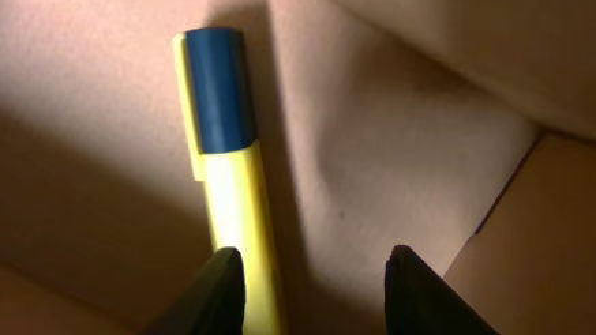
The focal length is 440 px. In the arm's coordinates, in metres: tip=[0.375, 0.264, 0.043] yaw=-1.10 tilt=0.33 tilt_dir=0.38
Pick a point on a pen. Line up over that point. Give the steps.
Pen: at (209, 48)
Spot straight below the gripper: (307, 208)
Gap right in the picture ≈ -0.029 m
Gap up in the picture ≈ 0.052 m
Picture right, in the arm's axes = (cos(yaw), sin(yaw)) = (cos(-1.10), sin(-1.10)) = (0.454, -0.891)
Picture up, in the arm's axes = (-sin(yaw), cos(yaw)) = (0.891, 0.454)
Move = gap right · picture right + gap up · picture up = -0.029 · (0.454, -0.891) + 0.052 · (0.891, 0.454) = (0.033, 0.049) m
Target = tip + move = (0.375, 0.264) + (0.033, 0.049) = (0.408, 0.313) m
Length of the move = √(0.033² + 0.049²) = 0.059 m
Lined up before the move (within 0.02 m)? 0.059 ≥ 0.02, so no
